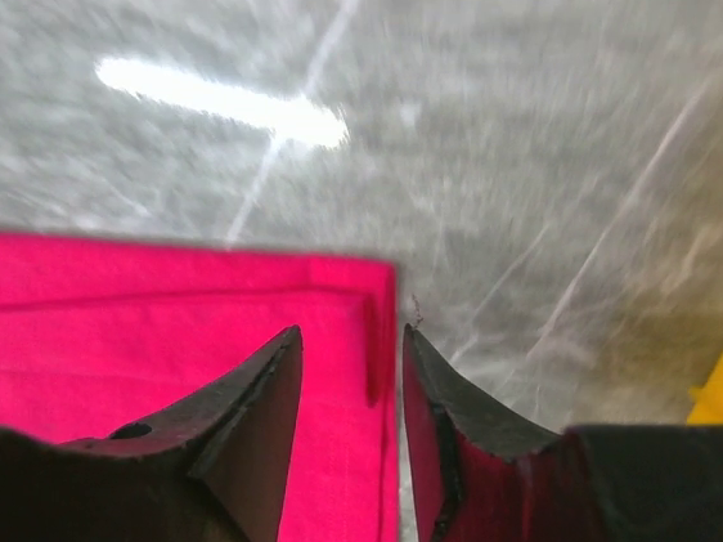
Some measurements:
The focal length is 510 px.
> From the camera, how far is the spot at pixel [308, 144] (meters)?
0.18m
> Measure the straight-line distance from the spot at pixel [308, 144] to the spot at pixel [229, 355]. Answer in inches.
3in
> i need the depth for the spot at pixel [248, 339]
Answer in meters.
0.20m
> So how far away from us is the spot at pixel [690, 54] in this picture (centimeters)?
15cm
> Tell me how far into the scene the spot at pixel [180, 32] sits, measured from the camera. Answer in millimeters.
181mm
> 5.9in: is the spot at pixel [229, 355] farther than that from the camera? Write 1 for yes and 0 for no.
1
